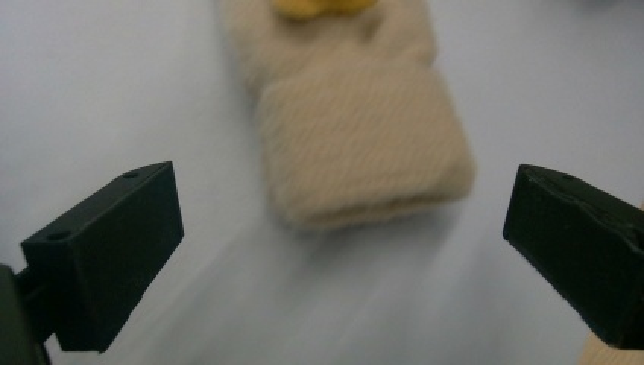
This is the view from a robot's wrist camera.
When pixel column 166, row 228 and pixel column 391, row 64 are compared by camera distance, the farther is pixel column 391, row 64.
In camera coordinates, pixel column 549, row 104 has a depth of 0.18 m.
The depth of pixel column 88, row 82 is 0.15 m.
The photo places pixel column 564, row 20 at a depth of 0.21 m.
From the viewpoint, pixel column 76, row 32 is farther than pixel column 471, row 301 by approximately 0.04 m.
